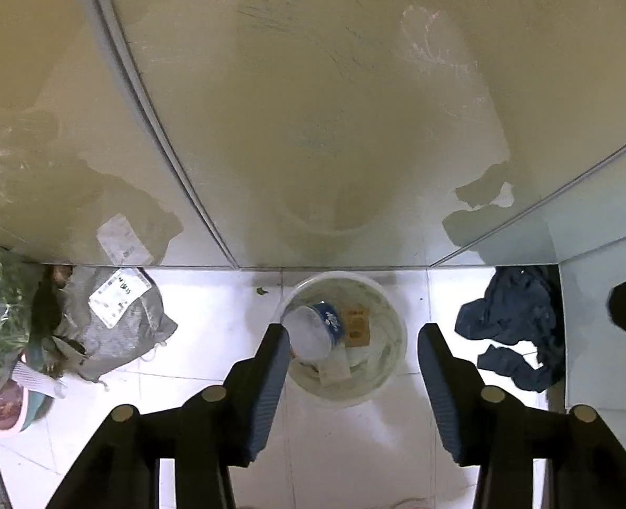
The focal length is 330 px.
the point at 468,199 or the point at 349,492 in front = the point at 468,199
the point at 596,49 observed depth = 0.083 m
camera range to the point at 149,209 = 0.286 m
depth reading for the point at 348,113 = 0.165 m
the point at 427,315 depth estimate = 0.588 m
